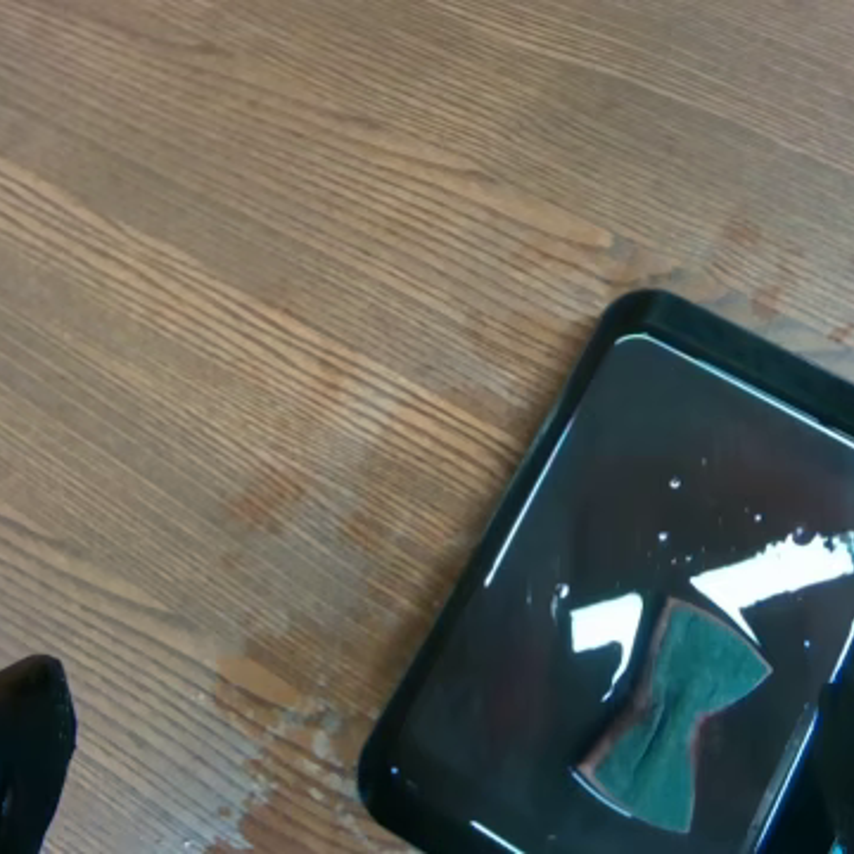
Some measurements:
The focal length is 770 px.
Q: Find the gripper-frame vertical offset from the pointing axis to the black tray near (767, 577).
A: 15.5 cm down
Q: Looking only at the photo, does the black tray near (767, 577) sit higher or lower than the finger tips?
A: higher
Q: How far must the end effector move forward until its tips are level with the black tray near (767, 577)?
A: roughly 23.0 cm
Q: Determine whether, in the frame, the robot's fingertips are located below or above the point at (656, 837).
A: above
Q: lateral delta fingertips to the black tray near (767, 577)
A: 15.4 cm right
